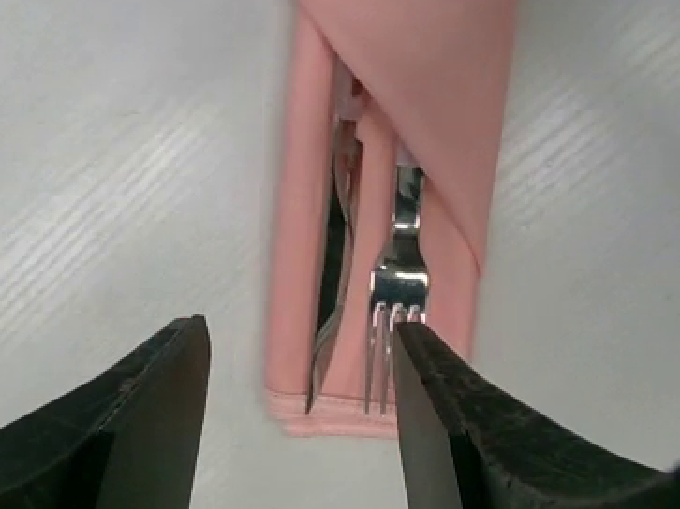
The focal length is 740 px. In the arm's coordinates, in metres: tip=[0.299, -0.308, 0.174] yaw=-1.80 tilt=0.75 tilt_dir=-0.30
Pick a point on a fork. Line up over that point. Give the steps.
Fork: at (394, 294)
Going straight down, the gripper lands at: (292, 241)
Offset right in the image ≈ 0.041 m
Offset up in the image ≈ -0.022 m
Image right, in the arm's axes = (cos(yaw), sin(yaw)) = (cos(-1.80), sin(-1.80)) = (-0.227, -0.974)
Image up, in the arm's axes = (-sin(yaw), cos(yaw)) = (0.974, -0.227)
Move = offset right × image right + offset up × image up = 0.041 × (-0.227, -0.974) + (-0.022) × (0.974, -0.227) = (-0.031, -0.035) m
Goal = tip + move = (0.299, -0.308) + (-0.031, -0.035) = (0.268, -0.343) m
Length of the move = √((-0.031)² + (-0.035)²) = 0.047 m
Lined up before moving (within 0.02 m)? 0.047 ≥ 0.02, so no
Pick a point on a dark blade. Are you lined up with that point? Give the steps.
Dark blade: at (332, 270)
Going straight down, the gripper lands at: (292, 241)
Offset right in the image ≈ 0.016 m
Offset up in the image ≈ -0.012 m
Image right, in the arm's axes = (cos(yaw), sin(yaw)) = (cos(-1.80), sin(-1.80)) = (-0.227, -0.974)
Image up, in the arm's axes = (-sin(yaw), cos(yaw)) = (0.974, -0.227)
Move = offset right × image right + offset up × image up = 0.016 × (-0.227, -0.974) + (-0.012) × (0.974, -0.227) = (-0.015, -0.013) m
Goal = tip + move = (0.299, -0.308) + (-0.015, -0.013) = (0.284, -0.321) m
Length of the move = √((-0.015)² + (-0.013)²) = 0.01985 m
Lined up (within 0.02 m)? 0.01985 < 0.02, so yes
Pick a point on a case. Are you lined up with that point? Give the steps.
Case: at (413, 17)
Going straight down, the gripper lands at: (292, 241)
Offset right in the image ≈ 0.045 m
Offset up in the image ≈ 0.083 m
Image right, in the arm's axes = (cos(yaw), sin(yaw)) = (cos(-1.80), sin(-1.80)) = (-0.227, -0.974)
Image up, in the arm's axes = (-sin(yaw), cos(yaw)) = (0.974, -0.227)
Move = offset right × image right + offset up × image up = 0.045 × (-0.227, -0.974) + 0.083 × (0.974, -0.227) = (0.071, -0.063) m
Goal = tip + move = (0.299, -0.308) + (0.071, -0.063) = (0.370, -0.371) m
Length of the move = √(0.071² + (-0.063)²) = 0.095 m
Lined up (within 0.02 m)? 0.095 ≥ 0.02, so no
